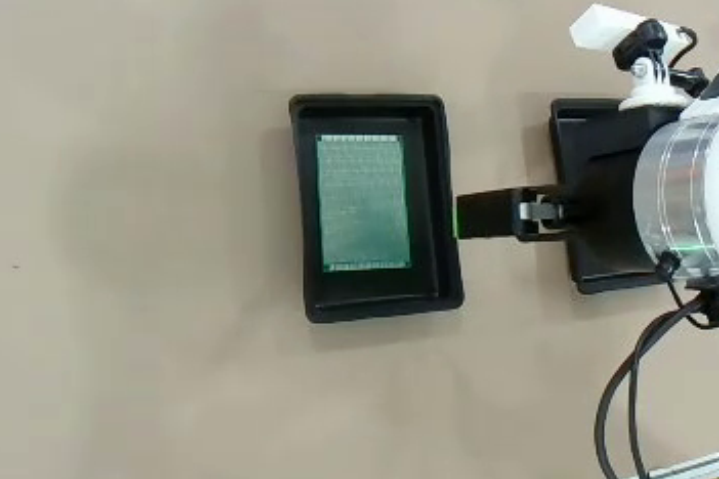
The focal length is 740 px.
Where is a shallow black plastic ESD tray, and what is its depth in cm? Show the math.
Position in the image: (429, 285)
Opposite edges: (368, 96), (385, 316)
Span in the image = sqrt((385 - 368)^2 + (316 - 96)^2) = 221 px
True span ≈ 19.1 cm
Distance from the camera = focal length * true span / span in the image = 740 * 19.1 / 221 = 64.0 cm
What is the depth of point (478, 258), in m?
0.681
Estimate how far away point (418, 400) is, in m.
0.656
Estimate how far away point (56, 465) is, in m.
0.534
